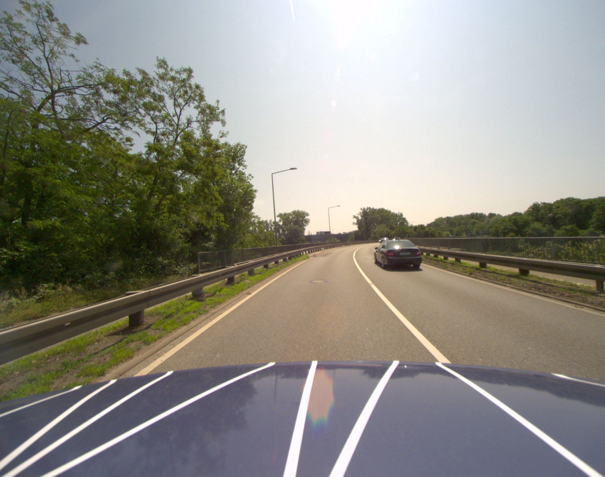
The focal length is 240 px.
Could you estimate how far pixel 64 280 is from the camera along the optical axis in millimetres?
7199

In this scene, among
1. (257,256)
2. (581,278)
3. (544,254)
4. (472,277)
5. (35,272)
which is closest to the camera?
(581,278)

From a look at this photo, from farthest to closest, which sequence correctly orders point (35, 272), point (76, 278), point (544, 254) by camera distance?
point (544, 254) → point (76, 278) → point (35, 272)

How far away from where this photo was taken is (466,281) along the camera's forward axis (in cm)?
838

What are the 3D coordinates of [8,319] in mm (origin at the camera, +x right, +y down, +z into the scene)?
(-5932, 1639, 5190)

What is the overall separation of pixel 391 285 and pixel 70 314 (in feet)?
29.4

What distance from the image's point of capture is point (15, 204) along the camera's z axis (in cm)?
810

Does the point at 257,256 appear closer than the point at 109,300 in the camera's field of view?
No

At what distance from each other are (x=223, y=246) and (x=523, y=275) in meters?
14.0

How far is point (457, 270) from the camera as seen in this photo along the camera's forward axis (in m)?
9.80

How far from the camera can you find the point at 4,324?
5181 mm

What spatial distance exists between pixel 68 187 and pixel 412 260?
39.0ft

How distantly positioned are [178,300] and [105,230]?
482 centimetres

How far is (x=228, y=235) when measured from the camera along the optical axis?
1492cm

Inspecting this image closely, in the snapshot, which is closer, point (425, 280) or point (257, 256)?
point (425, 280)

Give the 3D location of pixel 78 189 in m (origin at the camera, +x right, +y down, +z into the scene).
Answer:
(-7.43, -1.64, 8.46)

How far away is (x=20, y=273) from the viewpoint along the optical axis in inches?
249

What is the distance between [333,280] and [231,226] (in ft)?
26.2

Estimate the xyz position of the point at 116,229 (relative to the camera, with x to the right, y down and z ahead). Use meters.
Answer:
(-5.99, -0.28, 8.16)

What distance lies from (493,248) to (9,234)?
1817 centimetres

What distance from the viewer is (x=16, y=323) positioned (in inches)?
208

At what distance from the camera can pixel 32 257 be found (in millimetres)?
6304

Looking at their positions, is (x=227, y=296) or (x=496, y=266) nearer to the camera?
(x=227, y=296)
